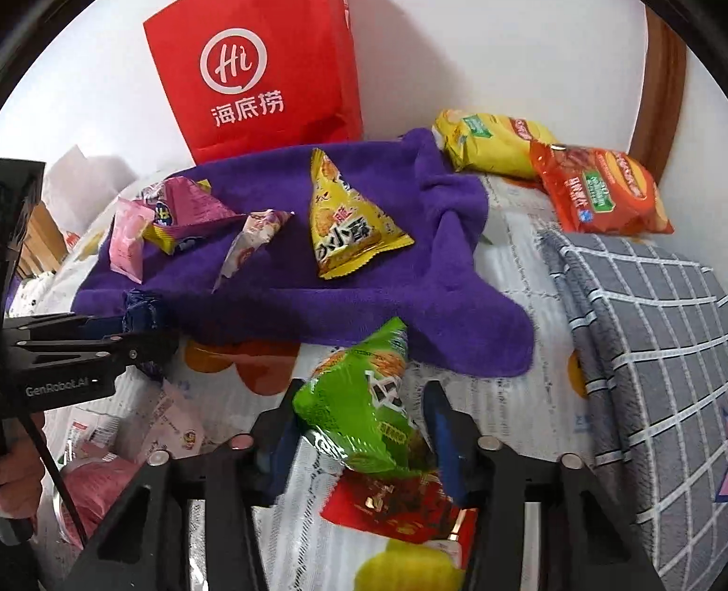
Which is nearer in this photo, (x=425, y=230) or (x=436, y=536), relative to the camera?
(x=436, y=536)

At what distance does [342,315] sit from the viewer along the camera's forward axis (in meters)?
0.14

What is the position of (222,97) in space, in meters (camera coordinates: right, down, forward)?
(-0.162, -0.232, 0.247)

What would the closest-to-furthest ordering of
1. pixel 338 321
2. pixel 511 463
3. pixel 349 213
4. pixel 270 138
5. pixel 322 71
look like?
1. pixel 511 463
2. pixel 338 321
3. pixel 349 213
4. pixel 322 71
5. pixel 270 138

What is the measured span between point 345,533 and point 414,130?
13.70 inches

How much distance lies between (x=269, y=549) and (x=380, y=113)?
474mm

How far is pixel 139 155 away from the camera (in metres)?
0.41

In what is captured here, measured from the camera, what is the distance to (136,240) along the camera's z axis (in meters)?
0.19

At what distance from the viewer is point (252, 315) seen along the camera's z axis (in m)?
0.15

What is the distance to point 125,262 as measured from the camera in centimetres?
19.6

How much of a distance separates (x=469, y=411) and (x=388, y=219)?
13.3 cm

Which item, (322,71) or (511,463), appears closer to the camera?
(511,463)

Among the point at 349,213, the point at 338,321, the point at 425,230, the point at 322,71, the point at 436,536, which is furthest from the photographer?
the point at 322,71

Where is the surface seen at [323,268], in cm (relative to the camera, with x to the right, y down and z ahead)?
(-2.6, -1.7, 18.3)

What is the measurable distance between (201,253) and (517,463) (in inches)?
10.39

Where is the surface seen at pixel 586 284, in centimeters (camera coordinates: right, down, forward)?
(13.4, -0.9, 13.7)

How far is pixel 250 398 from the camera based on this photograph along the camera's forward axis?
0.14 m

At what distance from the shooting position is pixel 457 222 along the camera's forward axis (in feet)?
0.57

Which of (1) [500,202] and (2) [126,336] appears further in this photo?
(1) [500,202]

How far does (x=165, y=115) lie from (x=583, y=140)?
2.331ft

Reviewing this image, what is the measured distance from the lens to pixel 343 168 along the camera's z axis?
278mm

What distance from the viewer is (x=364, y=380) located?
94 mm

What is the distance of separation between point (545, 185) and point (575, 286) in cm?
13.5
